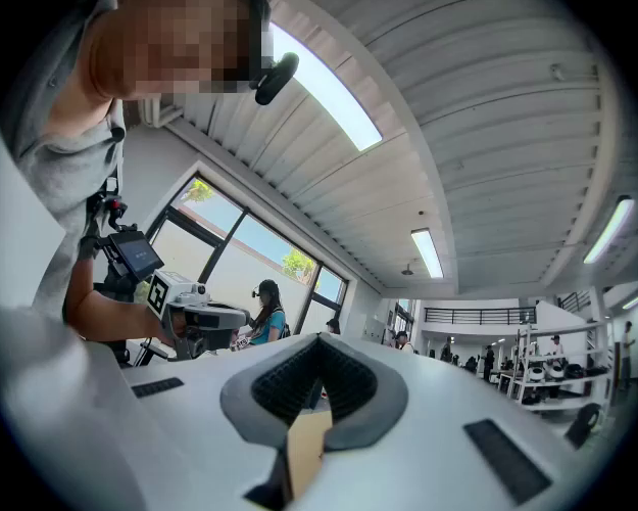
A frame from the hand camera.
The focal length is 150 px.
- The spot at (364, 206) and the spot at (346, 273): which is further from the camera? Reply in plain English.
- I think the spot at (346, 273).
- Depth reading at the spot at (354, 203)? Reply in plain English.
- Its depth is about 1.90 m.
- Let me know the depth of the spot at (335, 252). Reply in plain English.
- The camera is 2.80 m from the spot at (335, 252).
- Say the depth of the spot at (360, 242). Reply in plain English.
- Depth: 2.61 m.
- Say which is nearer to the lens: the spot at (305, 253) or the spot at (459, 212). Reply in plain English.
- The spot at (459, 212).
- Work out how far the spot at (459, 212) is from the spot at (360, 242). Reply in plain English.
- Best guess: 1.55 m.
